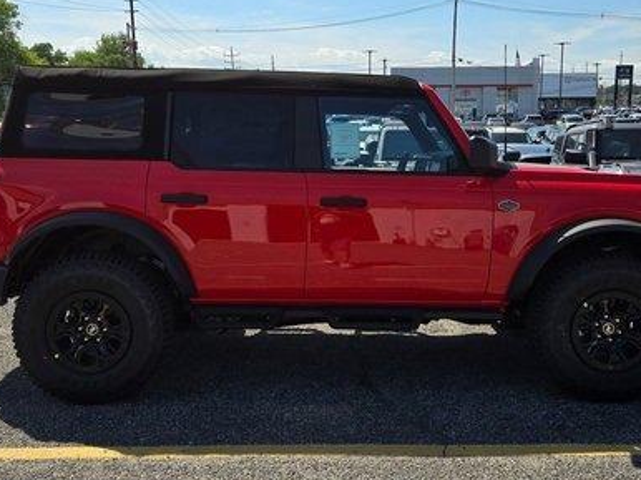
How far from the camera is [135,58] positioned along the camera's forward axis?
198 feet

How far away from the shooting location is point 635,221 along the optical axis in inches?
169

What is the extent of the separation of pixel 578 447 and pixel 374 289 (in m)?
1.39

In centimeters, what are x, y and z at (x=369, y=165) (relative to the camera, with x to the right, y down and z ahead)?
(29, -44, 432)

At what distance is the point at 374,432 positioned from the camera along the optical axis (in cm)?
398

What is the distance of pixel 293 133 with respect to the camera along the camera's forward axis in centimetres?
432

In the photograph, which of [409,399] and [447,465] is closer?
[447,465]

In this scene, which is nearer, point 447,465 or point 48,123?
point 447,465

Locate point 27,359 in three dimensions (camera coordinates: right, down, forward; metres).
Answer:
(-1.70, 0.69, 4.35)

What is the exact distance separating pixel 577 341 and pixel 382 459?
1.45m

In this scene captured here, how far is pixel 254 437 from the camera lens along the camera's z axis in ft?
13.0

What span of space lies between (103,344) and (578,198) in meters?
2.93

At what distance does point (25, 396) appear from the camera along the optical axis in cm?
457

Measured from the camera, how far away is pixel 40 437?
3973 millimetres

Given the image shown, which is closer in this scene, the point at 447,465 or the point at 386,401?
the point at 447,465

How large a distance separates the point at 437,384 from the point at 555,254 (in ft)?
3.66

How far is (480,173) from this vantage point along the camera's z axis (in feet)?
13.9

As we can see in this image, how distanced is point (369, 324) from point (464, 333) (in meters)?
1.75

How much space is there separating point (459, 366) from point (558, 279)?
1087 millimetres

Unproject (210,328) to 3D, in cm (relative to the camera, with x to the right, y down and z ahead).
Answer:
(-66, 53, 445)

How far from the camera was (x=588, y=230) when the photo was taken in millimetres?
4189
